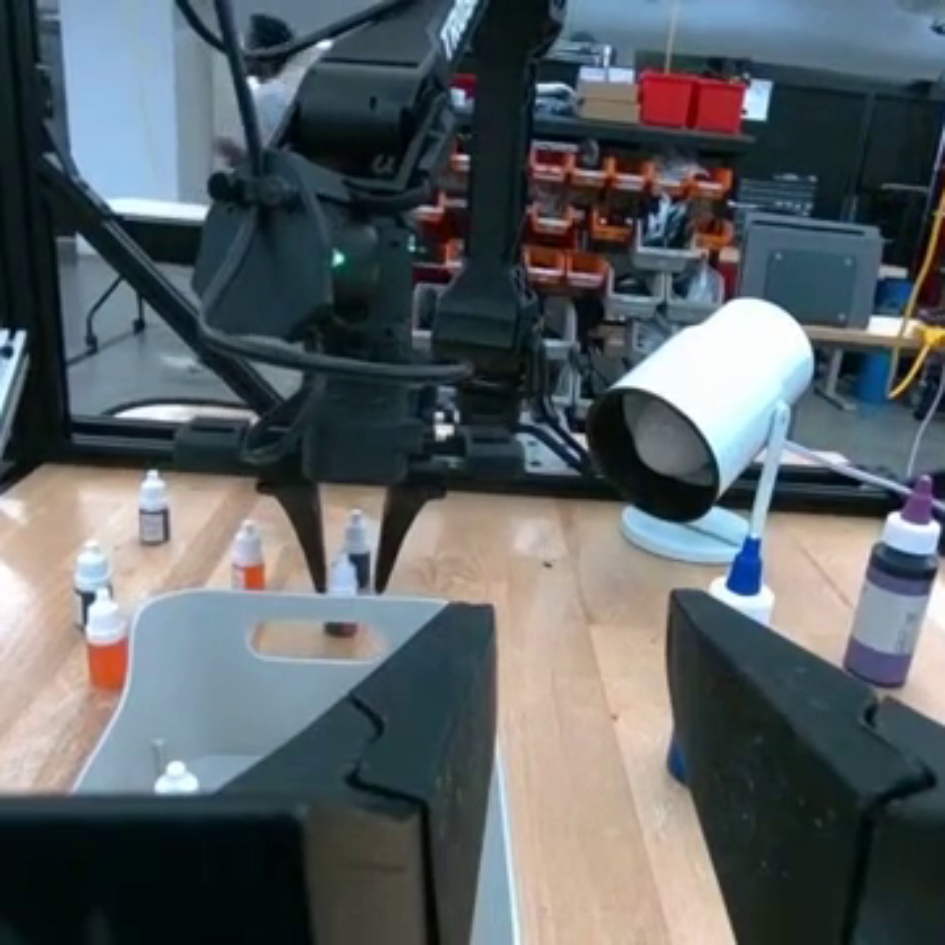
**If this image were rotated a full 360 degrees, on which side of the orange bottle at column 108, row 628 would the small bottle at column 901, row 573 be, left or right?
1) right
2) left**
1

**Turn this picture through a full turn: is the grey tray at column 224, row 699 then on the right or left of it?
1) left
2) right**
1

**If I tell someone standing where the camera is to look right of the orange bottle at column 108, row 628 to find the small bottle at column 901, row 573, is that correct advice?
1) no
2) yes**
2

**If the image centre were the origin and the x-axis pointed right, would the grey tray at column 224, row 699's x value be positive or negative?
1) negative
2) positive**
1

